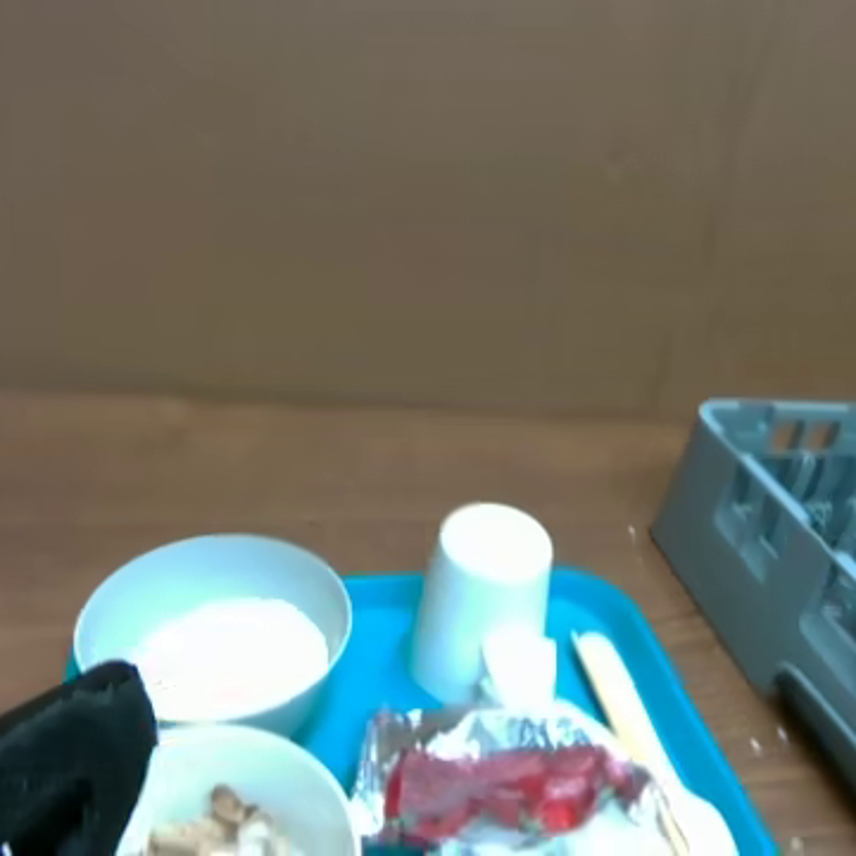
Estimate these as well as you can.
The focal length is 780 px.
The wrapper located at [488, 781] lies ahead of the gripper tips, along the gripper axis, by 13.2 centimeters.
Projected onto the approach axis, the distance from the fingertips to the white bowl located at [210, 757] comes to 14.4 centimeters.
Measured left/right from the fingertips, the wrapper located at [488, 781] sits 1.2 centimeters left.
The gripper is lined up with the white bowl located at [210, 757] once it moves 12.2 centimeters left and 17.7 centimeters down.
